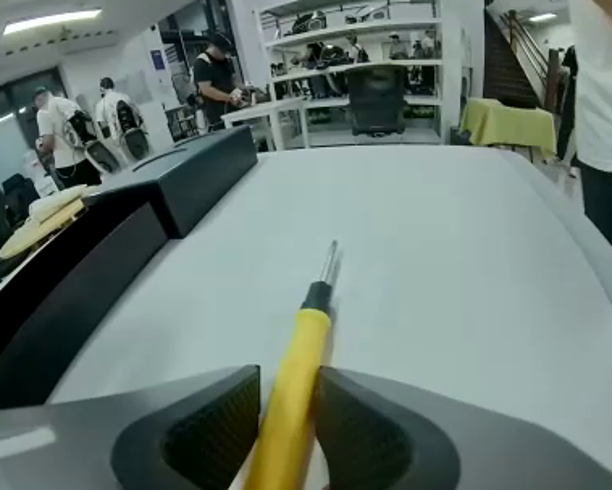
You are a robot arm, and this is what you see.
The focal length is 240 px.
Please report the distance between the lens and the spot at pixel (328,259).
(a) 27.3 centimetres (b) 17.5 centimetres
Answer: b
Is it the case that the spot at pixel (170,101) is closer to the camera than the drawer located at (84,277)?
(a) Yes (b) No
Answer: b
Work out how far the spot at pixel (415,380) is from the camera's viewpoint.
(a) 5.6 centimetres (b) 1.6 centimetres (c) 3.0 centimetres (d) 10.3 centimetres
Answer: d
